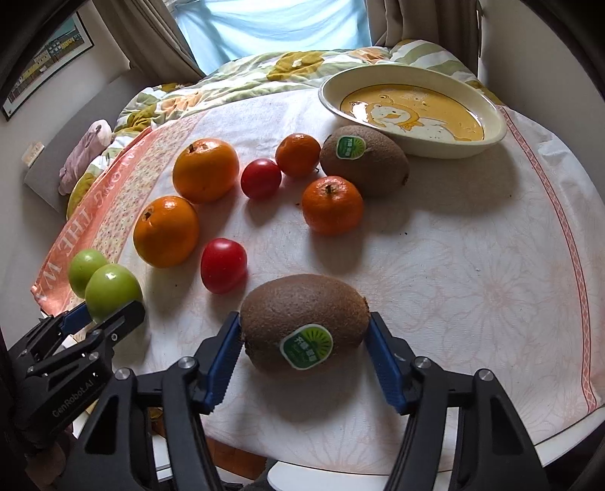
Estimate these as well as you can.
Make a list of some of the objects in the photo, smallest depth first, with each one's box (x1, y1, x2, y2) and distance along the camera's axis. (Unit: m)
red tomato: [200, 238, 247, 294], 0.135 m
red tomato: [240, 158, 282, 200], 0.163 m
white oval bowl: [319, 64, 507, 159], 0.206 m

